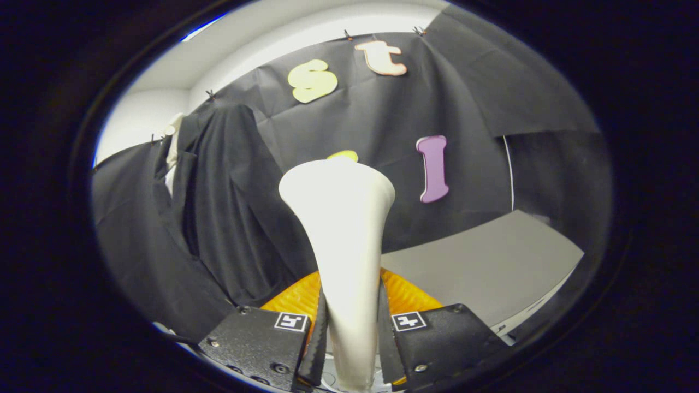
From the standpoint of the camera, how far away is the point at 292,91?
0.56m

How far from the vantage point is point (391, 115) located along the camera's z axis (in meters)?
0.59

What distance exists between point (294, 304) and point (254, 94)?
88.8 cm

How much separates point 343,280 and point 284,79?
33.53 inches

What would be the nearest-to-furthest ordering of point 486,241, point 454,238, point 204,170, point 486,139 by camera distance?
point 204,170 < point 486,241 < point 454,238 < point 486,139

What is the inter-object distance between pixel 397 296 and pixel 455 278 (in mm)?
278

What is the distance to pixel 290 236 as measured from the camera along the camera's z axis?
0.25 m

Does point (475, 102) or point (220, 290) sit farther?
point (475, 102)

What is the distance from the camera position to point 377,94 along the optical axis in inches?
21.92

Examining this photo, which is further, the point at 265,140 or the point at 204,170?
the point at 265,140

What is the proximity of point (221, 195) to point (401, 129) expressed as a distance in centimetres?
62.3

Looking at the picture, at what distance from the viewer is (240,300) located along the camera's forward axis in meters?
0.25

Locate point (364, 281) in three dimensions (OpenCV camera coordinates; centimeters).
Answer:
(0.6, 5.7, 10.5)

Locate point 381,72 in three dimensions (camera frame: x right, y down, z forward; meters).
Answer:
(0.106, -0.594, 0.516)

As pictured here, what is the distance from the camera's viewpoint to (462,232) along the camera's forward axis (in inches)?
16.82

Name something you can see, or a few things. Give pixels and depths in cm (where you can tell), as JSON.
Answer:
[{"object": "garment", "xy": [218, 207], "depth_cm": 21.2}, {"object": "steamer", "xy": [341, 229]}, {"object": "grey tabletop", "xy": [491, 262], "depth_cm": 27.5}]

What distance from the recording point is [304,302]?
0.283 feet

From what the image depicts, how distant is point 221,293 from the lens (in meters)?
0.24
